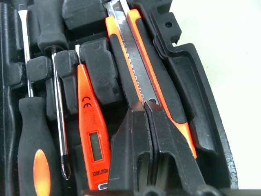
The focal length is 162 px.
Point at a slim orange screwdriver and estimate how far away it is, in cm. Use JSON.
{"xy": [92, 134], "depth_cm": 10.4}
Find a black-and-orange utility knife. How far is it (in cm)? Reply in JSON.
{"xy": [138, 69], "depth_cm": 11.6}
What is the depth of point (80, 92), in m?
0.11
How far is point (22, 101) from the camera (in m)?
0.11
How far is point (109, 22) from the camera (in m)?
0.13
